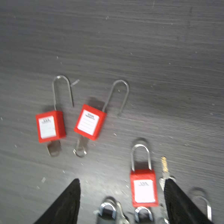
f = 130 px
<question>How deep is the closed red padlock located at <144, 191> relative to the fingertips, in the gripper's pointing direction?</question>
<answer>0.06 meters</answer>
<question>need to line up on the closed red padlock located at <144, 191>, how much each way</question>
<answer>0.03 meters right / 0.09 meters down</answer>
